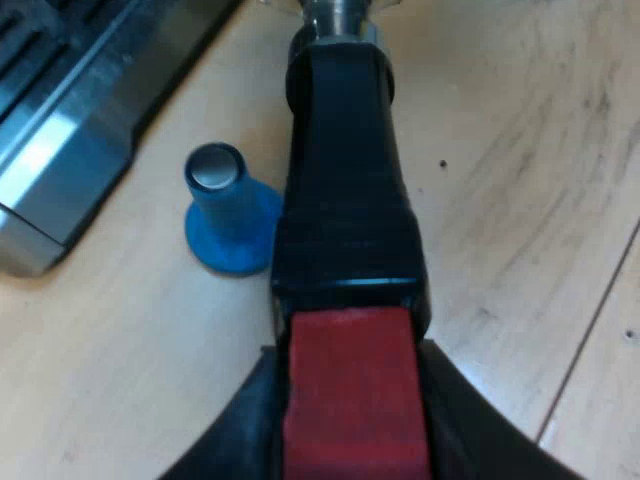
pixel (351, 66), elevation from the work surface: 16.9 centimeters
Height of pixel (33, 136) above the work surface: 5.5 centimeters
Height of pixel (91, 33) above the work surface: 5.6 centimeters
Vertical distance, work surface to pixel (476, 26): 0.0 centimeters
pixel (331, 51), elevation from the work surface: 16.7 centimeters
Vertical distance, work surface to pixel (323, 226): 18.6 centimeters
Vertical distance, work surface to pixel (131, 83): 4.3 centimeters
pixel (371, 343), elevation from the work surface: 19.2 centimeters
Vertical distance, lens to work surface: 28.4 centimeters
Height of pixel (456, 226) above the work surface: 0.0 centimeters
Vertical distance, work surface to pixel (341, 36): 16.5 centimeters
